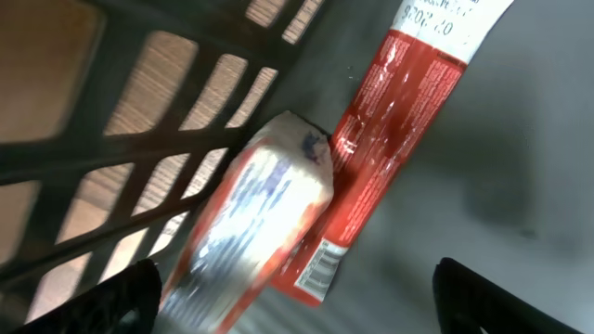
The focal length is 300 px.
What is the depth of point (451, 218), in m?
0.122
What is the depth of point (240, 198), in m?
0.088
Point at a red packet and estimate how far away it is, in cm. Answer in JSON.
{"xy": [399, 121], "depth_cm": 10.9}
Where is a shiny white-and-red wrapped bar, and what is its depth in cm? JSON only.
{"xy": [255, 223], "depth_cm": 8.9}
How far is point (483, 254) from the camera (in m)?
0.122
